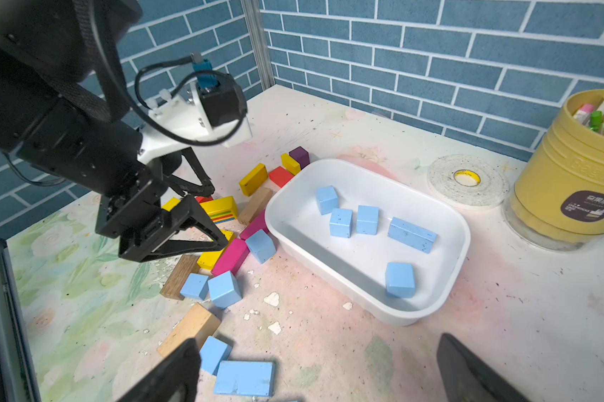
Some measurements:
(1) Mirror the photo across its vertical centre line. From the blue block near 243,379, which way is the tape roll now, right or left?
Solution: left
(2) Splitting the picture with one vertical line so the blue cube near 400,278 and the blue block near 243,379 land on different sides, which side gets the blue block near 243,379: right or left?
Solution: left
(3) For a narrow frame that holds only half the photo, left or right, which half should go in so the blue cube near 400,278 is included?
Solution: right
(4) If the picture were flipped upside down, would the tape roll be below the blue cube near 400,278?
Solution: yes
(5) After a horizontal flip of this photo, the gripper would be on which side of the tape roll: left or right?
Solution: right
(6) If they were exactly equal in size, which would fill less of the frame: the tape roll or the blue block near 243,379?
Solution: the tape roll
